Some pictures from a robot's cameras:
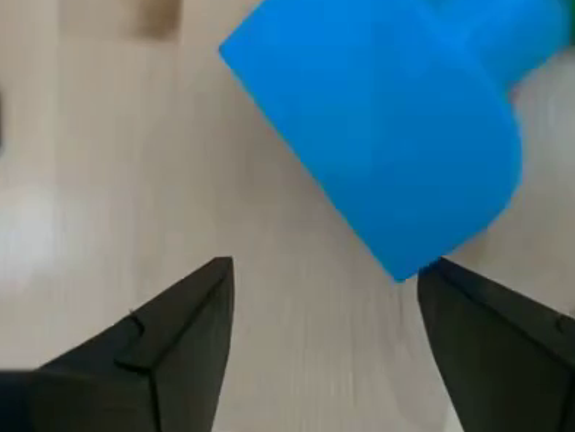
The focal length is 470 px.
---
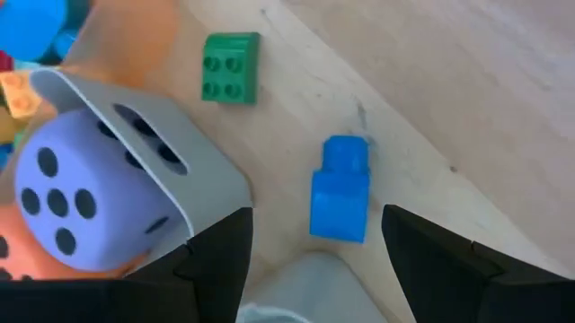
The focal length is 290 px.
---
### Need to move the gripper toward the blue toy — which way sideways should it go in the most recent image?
left

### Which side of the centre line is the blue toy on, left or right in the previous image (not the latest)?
right

